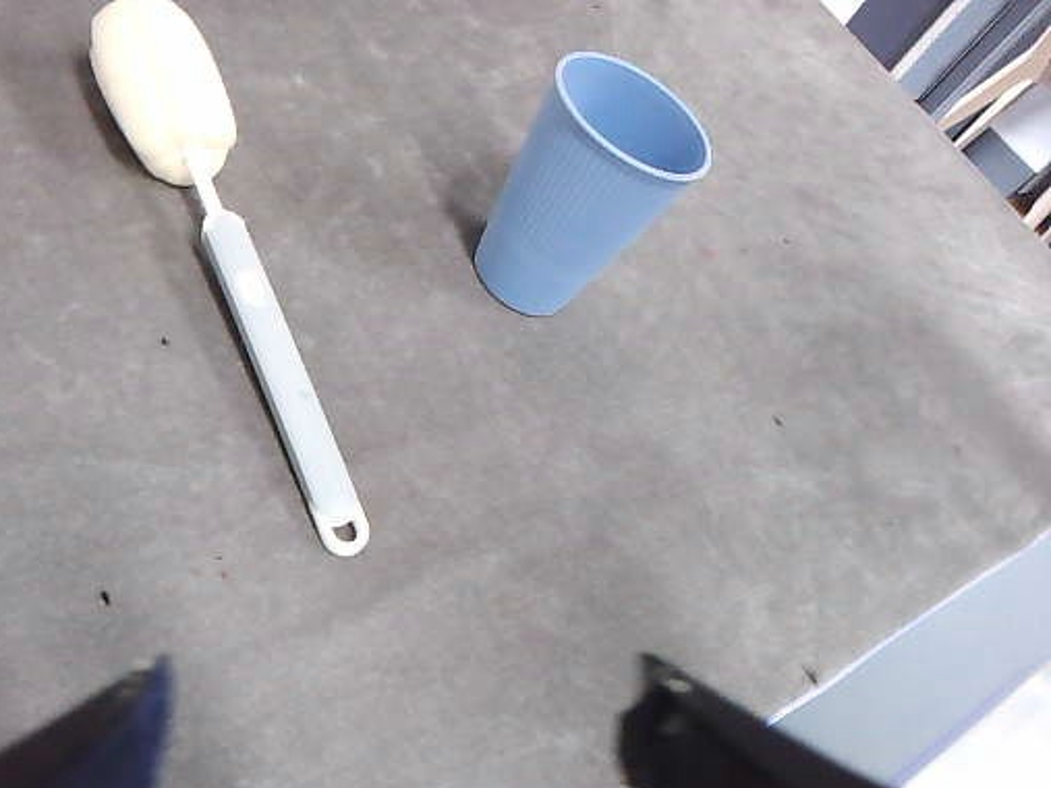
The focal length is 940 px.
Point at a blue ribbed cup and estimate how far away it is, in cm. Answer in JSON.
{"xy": [616, 166], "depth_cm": 41.5}
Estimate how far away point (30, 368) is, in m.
0.359
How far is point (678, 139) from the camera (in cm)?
46.3
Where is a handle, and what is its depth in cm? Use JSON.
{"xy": [301, 424], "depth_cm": 37.9}
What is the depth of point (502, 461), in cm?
43.4
